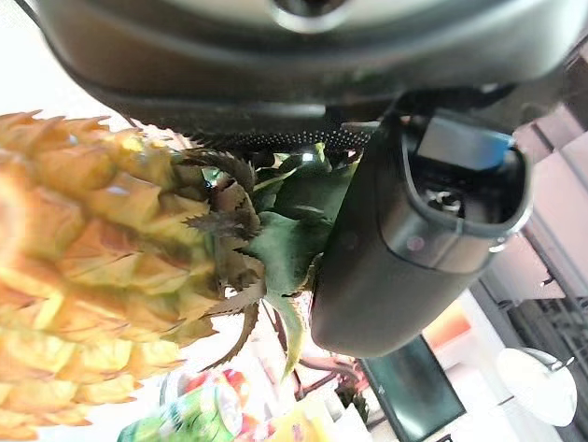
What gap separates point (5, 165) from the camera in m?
0.074

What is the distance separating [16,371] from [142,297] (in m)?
0.034

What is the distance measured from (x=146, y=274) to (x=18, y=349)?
34 mm

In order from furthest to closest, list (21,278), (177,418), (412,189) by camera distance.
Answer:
(177,418) > (21,278) > (412,189)

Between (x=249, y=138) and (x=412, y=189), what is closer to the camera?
(x=412, y=189)

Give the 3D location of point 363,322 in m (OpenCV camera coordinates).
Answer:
(0.018, 0.027, 0.072)

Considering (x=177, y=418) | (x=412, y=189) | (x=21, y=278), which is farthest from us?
(x=177, y=418)

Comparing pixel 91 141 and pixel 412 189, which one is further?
pixel 91 141

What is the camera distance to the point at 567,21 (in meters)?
0.041

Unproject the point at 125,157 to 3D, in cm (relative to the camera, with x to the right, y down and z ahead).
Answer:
(-5.0, -1.9, 8.8)

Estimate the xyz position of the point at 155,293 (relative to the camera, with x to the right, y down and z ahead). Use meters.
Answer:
(-0.040, 0.021, 0.082)

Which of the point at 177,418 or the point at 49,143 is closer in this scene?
the point at 49,143

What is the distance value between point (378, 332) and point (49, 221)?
8.9cm

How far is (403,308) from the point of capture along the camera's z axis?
0.064 m

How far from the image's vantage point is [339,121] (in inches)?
2.46

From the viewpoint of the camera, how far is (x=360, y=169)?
6.1 centimetres

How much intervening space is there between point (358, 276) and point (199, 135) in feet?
0.170

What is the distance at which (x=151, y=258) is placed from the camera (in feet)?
0.265

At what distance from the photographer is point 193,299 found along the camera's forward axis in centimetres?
8.6

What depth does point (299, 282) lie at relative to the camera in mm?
84

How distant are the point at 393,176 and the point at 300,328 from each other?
6.5 cm

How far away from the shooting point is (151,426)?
0.258 m
